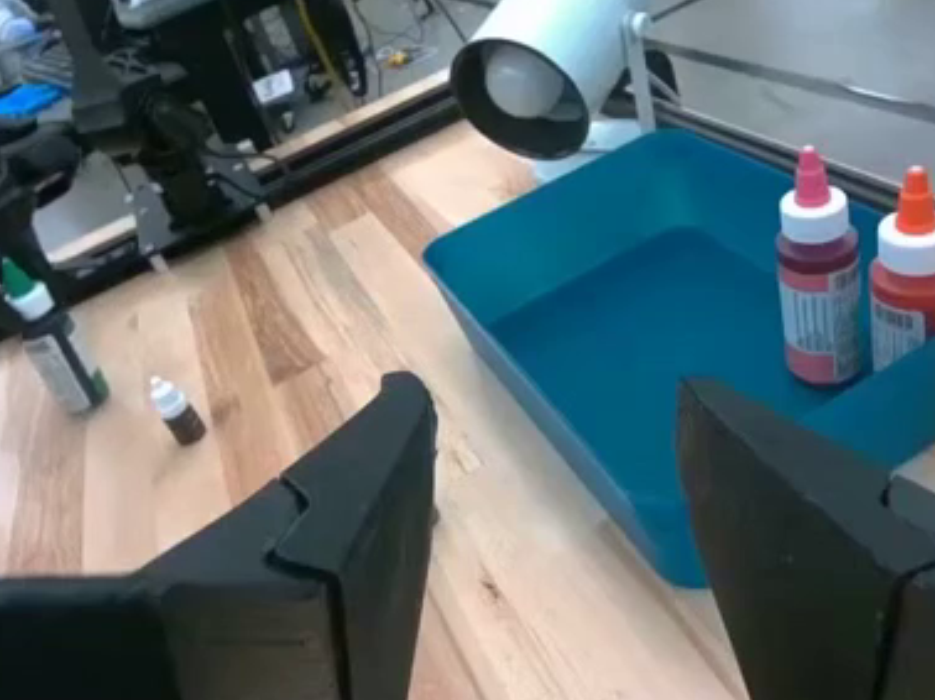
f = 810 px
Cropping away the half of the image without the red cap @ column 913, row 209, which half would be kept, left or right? Right.
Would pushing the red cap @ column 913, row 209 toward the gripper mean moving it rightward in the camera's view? No.
